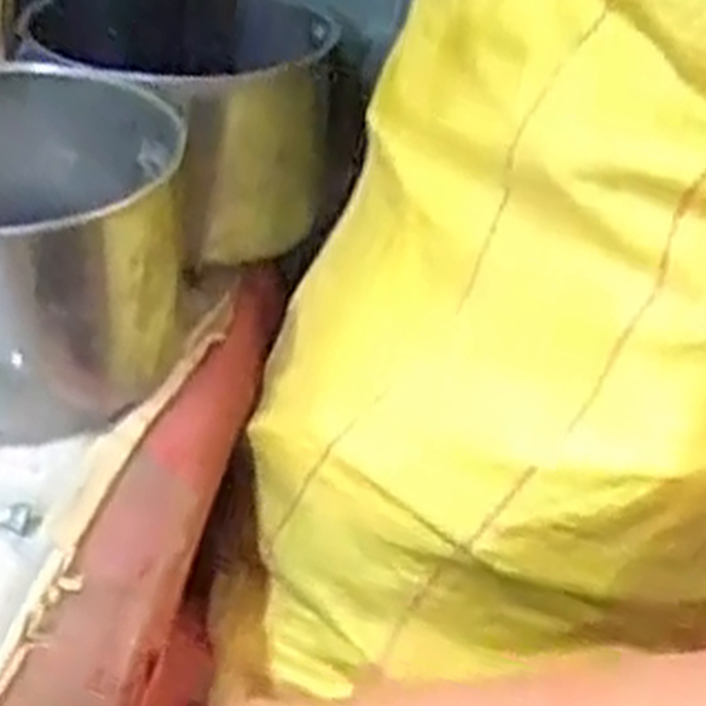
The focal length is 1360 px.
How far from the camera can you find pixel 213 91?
1.797 ft

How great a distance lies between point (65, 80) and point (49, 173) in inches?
1.69

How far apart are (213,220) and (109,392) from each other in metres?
0.108

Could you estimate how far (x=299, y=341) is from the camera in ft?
1.832

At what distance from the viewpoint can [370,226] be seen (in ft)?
1.753

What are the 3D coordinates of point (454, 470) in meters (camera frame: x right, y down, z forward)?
(0.038, 0.043, 0.501)

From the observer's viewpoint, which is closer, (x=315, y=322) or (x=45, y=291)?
(x=45, y=291)

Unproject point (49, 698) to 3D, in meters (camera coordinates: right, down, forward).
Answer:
(-0.092, 0.105, 0.409)

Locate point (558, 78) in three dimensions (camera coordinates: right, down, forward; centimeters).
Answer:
(6.8, -9.0, 45.5)

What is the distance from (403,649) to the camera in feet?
1.749

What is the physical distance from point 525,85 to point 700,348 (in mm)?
107

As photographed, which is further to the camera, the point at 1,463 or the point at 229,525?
the point at 229,525

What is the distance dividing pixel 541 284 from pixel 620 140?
0.055 metres

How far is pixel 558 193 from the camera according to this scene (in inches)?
18.36

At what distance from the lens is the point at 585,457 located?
0.492 m

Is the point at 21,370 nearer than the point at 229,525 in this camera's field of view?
Yes

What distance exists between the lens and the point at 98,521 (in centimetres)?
46.1

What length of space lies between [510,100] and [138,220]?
135 millimetres

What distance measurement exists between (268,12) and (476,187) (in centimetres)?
16.7

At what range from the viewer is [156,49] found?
59.8 centimetres

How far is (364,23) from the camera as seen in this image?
2.033ft
